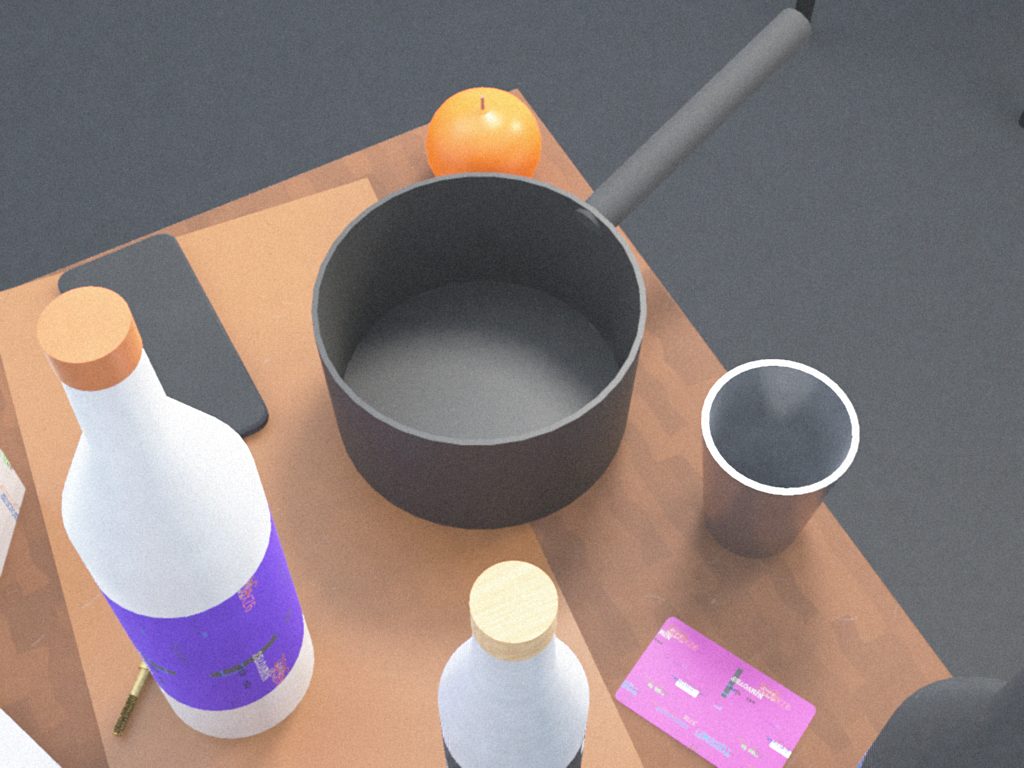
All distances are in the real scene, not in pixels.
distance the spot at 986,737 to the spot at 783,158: 172 cm
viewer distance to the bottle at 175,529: 52 cm
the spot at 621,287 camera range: 75 cm
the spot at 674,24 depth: 224 cm
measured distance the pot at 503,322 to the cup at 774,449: 18 cm
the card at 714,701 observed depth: 70 cm
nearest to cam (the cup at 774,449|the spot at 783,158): the cup at 774,449
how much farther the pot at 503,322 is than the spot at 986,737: 37 cm
